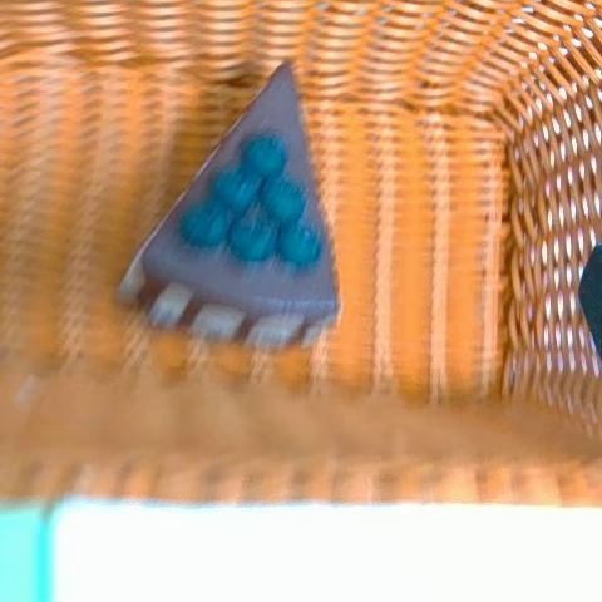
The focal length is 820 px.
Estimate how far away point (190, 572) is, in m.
0.30
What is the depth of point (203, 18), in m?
0.30
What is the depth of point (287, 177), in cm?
26.7
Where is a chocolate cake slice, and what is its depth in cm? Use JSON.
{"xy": [231, 274], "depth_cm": 26.1}
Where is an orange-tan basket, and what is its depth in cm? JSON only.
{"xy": [47, 4], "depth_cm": 29.9}
